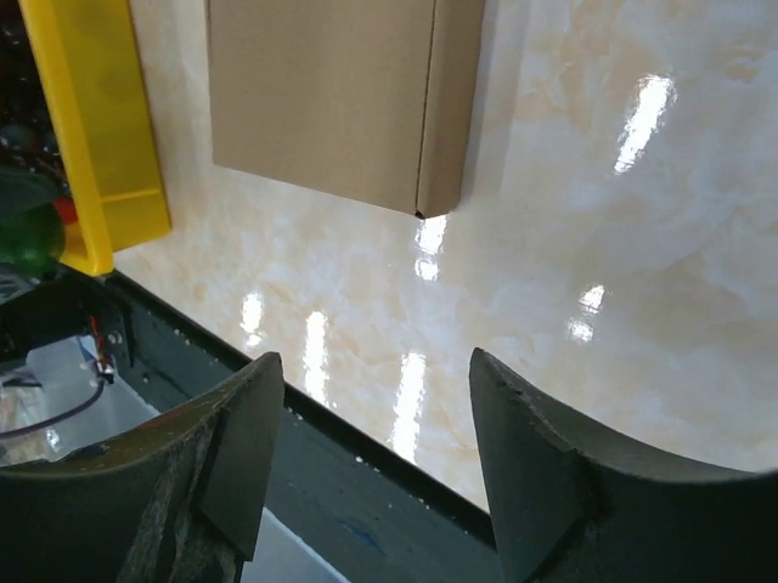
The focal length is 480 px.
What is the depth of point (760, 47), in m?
0.13
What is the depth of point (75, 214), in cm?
29.8
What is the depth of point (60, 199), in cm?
29.4
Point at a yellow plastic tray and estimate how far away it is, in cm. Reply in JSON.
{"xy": [82, 39], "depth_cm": 26.9}
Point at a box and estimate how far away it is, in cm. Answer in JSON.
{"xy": [342, 97], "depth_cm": 18.3}
